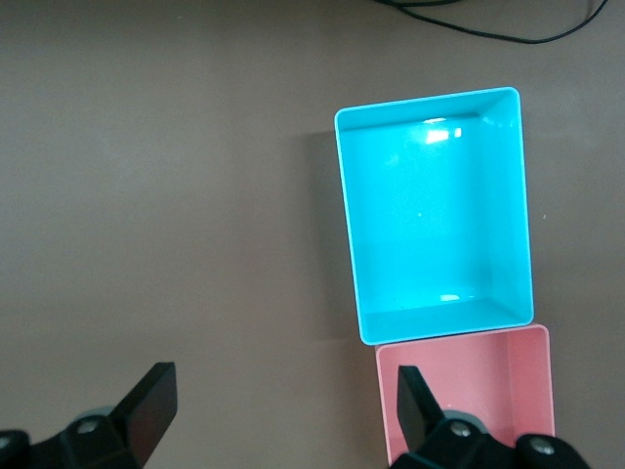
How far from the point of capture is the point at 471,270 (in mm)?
601

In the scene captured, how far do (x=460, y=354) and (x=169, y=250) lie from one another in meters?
0.499

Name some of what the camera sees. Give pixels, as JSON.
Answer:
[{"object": "blue bin", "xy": [349, 195]}]

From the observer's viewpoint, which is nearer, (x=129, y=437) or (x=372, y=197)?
(x=129, y=437)

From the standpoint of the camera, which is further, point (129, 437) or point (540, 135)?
point (540, 135)

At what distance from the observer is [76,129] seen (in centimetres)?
58.1

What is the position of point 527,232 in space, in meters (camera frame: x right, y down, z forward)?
(0.282, -0.005, 0.498)

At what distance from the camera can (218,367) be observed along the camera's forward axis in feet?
2.047

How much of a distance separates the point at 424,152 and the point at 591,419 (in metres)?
0.530

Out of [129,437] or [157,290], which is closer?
[129,437]

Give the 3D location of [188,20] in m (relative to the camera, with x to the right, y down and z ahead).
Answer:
(-0.189, -0.324, 0.561)

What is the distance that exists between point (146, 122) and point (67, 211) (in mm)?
192

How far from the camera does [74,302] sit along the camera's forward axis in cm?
61.3

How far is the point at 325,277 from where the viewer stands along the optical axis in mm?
606

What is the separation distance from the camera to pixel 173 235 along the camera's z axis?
599mm

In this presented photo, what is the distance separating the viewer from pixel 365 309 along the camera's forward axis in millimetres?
609

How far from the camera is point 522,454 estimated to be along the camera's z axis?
0.094 metres

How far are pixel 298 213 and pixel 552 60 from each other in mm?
449
